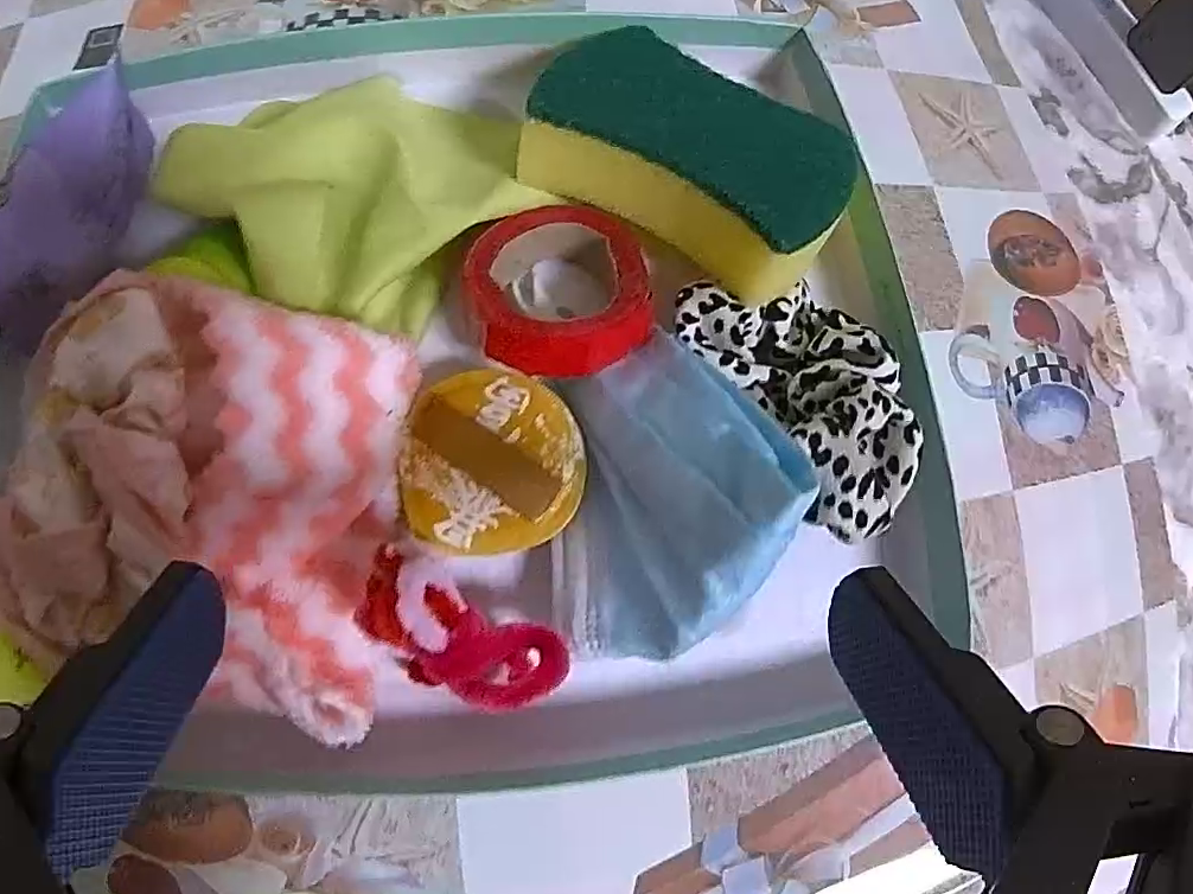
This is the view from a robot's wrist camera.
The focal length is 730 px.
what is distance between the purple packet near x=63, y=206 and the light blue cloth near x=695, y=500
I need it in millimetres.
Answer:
193 mm
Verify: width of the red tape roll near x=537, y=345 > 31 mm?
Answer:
Yep
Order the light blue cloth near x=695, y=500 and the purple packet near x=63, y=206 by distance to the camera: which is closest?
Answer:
The light blue cloth
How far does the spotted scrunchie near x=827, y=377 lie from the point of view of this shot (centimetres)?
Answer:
18.9 cm
